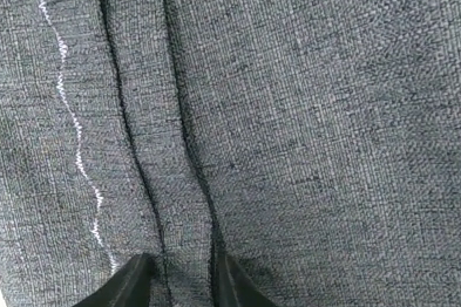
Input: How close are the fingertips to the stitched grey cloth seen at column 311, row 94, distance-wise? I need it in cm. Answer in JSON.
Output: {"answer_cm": 6.6}
